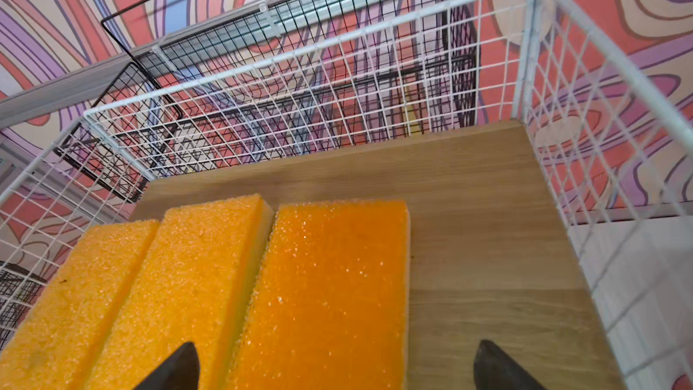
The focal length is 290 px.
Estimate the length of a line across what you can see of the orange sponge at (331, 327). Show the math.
Real span ≈ 6.9 cm
Edge pixels: (245, 326), (405, 329)
Span in the image = sqrt((405 - 245)^2 + (329 - 326)^2) = 160 px
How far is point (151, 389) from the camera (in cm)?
7.4
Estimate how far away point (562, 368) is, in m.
0.10
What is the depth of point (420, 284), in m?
0.13
